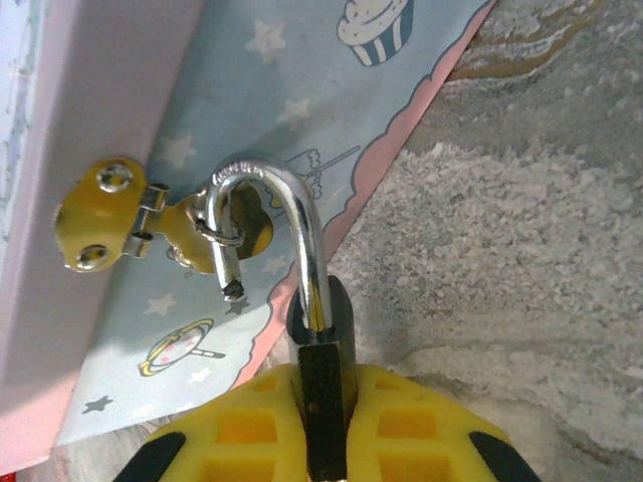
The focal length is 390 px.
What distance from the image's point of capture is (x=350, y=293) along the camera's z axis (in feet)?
0.360

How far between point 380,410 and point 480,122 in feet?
0.208

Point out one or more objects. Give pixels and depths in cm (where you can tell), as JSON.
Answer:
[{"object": "pale-blue cartoon tin", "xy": [301, 90]}, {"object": "padlock", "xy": [325, 347], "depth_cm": 7.1}, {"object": "brass hasp", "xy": [111, 216], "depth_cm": 6.4}]

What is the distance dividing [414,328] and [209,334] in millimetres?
55

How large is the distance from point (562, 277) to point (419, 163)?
40 millimetres

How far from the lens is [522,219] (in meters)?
0.079

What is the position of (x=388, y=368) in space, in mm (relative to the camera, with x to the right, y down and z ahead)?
(17, 33, 100)

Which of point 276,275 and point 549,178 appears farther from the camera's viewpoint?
point 276,275

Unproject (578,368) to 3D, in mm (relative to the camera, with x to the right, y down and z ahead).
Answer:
(47, 23, 71)

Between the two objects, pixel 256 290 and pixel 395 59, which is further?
pixel 256 290

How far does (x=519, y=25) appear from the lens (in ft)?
0.263

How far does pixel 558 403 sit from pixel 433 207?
4.7 centimetres

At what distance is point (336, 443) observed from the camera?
7.8cm

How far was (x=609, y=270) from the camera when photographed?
0.225 ft

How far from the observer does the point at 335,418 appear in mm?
77

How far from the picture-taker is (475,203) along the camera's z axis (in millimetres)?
86

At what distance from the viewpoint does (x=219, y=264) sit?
0.256 ft
